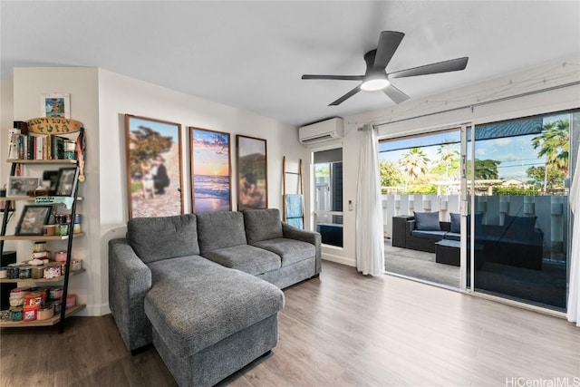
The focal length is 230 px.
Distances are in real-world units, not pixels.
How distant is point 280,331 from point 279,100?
107 inches

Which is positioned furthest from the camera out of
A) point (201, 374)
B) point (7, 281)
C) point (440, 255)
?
point (440, 255)

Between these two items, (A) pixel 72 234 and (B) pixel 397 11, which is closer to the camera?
(B) pixel 397 11

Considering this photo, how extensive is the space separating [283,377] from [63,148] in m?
2.71

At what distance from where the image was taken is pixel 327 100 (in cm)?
312

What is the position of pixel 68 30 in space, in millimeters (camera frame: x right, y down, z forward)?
(-1675, -1233, 1743)

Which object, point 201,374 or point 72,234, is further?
point 72,234

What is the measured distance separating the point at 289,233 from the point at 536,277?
2.85 metres

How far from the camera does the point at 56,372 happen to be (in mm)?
1554

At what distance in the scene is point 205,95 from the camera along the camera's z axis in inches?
118

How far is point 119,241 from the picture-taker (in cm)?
232

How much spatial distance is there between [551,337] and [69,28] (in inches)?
178

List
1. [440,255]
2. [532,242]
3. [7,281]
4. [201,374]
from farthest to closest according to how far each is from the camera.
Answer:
[440,255] → [532,242] → [7,281] → [201,374]

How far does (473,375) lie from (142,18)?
3.32m

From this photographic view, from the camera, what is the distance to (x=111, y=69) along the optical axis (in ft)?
7.59

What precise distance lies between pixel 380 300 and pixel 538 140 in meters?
2.36

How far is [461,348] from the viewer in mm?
1784

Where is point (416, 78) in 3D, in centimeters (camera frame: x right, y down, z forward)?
(138, -125, 251)

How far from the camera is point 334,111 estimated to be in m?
3.61

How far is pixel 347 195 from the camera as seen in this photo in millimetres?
3889

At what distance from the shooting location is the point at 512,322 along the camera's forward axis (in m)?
2.14

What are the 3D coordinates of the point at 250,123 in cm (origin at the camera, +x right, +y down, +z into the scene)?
(-62, -110, 362)

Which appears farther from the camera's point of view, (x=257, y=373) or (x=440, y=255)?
(x=440, y=255)
